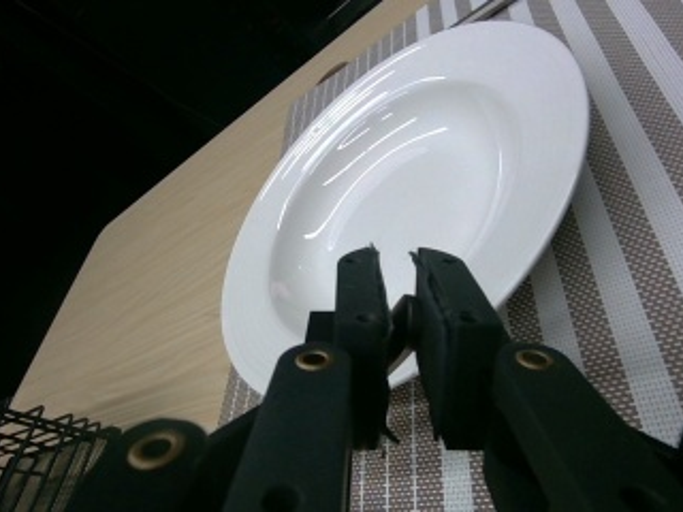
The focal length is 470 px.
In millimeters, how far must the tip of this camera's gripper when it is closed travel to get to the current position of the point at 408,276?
116

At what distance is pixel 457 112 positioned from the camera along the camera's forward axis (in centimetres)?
24.6

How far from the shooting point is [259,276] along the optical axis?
0.272m

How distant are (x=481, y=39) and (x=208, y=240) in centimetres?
30.3

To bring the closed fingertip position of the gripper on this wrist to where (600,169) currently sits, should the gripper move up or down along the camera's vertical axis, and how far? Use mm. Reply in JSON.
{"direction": "up", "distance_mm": 42}

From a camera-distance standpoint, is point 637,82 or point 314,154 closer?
point 637,82

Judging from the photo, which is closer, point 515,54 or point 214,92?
point 515,54

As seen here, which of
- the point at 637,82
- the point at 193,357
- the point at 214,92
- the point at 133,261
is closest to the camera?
the point at 637,82

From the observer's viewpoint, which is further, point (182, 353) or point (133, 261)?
point (133, 261)

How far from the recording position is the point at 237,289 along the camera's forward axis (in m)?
0.272

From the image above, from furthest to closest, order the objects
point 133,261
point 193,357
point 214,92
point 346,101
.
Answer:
1. point 214,92
2. point 133,261
3. point 193,357
4. point 346,101

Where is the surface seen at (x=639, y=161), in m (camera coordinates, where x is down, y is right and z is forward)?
(-0.037, 0.116, 0.176)

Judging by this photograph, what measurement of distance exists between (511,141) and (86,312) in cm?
57.9

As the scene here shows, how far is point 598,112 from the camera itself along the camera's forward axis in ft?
0.659

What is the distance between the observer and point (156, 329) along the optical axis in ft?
1.367

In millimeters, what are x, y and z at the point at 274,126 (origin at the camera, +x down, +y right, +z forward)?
(-133, -69, 479)

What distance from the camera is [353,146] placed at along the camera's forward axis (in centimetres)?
29.4

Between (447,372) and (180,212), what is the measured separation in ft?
1.703

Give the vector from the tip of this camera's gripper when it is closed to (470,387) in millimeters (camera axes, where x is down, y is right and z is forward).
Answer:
(15, 9, -36)

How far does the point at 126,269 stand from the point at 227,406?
36.3cm

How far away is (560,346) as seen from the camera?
161 millimetres

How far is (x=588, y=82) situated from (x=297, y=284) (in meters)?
0.181

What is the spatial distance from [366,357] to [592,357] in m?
0.110

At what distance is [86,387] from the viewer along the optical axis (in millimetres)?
464

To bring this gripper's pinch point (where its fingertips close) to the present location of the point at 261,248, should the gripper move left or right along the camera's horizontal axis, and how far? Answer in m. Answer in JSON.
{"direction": "left", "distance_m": 0.061}

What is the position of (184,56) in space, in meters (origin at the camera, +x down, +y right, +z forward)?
(-0.737, -0.578, 1.720)

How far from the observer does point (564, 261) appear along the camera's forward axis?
0.177 metres
